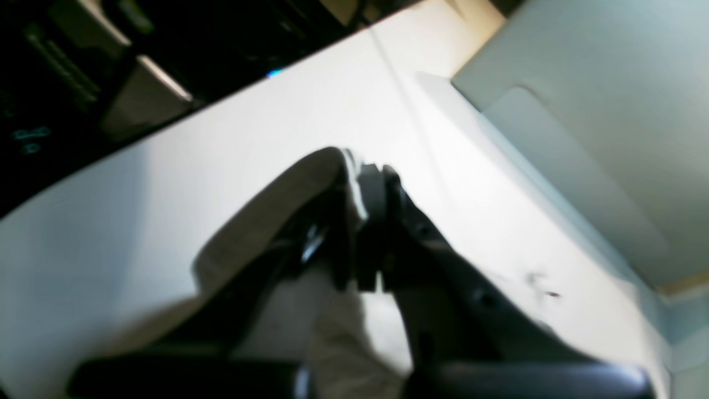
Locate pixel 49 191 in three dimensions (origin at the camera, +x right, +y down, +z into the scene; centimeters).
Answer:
(-25.2, -0.9, 24.0)

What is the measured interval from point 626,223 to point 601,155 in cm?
19.1

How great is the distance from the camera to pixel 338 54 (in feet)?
1.793

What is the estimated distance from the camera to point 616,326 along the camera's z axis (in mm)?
583

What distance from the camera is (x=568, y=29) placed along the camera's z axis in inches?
21.52

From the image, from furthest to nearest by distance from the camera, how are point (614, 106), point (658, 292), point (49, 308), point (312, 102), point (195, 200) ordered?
point (658, 292) > point (614, 106) > point (312, 102) > point (195, 200) > point (49, 308)

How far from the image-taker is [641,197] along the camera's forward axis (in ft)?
2.126

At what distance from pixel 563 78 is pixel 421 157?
0.350 metres

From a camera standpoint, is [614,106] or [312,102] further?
[614,106]

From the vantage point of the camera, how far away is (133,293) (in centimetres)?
23.6

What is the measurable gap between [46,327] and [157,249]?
0.272ft

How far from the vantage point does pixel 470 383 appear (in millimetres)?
39

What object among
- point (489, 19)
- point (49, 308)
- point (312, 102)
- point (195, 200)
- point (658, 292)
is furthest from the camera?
point (489, 19)

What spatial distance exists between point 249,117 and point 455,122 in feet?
1.426

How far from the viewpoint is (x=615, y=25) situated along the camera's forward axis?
0.511m

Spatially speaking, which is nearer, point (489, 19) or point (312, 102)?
point (312, 102)

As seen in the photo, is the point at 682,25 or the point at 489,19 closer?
the point at 682,25

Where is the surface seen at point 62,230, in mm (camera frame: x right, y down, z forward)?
(-234, 22, 232)

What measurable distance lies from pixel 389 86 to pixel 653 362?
0.763 metres

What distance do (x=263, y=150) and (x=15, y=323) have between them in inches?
9.79

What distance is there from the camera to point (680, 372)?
0.638m

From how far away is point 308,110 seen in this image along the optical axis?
43.8cm

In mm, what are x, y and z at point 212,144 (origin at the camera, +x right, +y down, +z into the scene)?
(-164, -64, 334)
